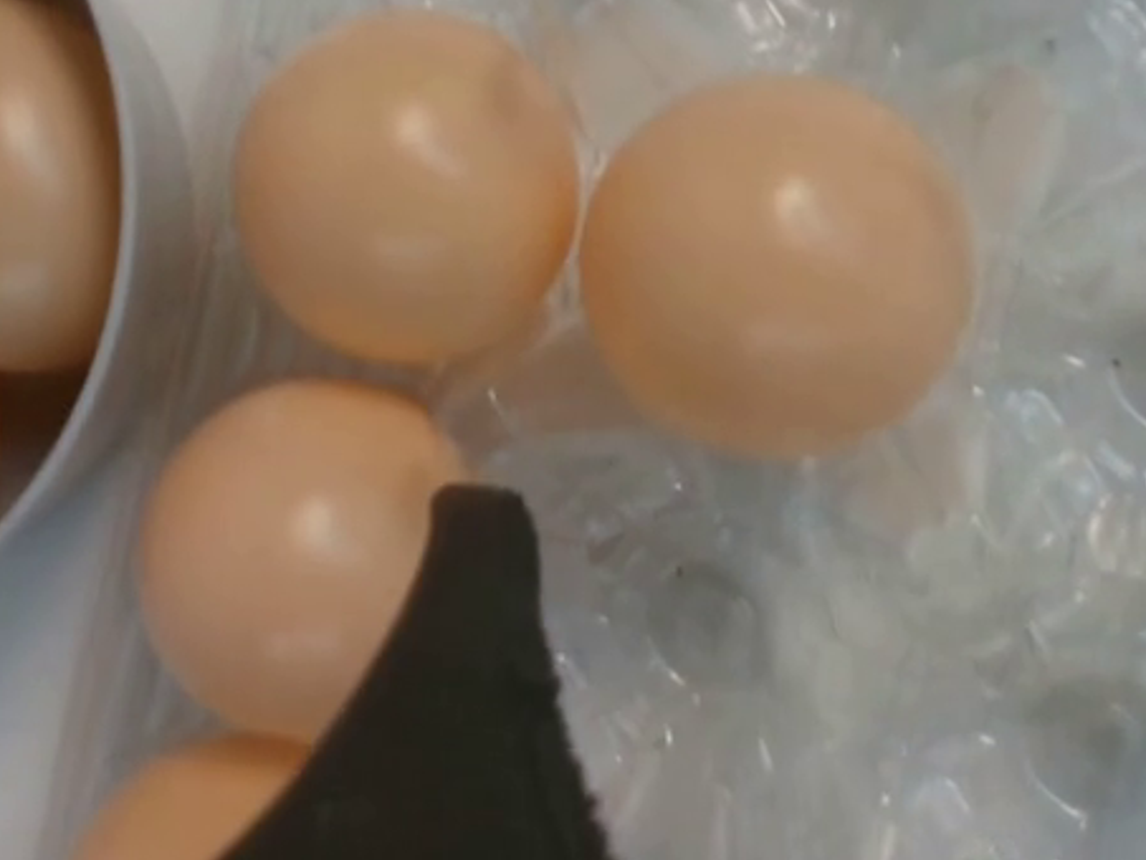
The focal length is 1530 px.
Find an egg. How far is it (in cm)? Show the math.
Position in the image: (294, 542)
Endpoints: (203, 707), (355, 381)
Size in the image = sqrt((355 - 203)**2 + (707 - 381)**2) = 360 px
Physical size ~ 4.5 cm
Depth = focal length * physical size / size in the image = 1530 * 4.5 / 360 = 19.1 cm
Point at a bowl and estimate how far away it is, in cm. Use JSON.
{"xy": [130, 266], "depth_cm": 18.7}
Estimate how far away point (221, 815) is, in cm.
19.1
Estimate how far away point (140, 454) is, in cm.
23.3
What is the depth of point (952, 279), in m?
0.176
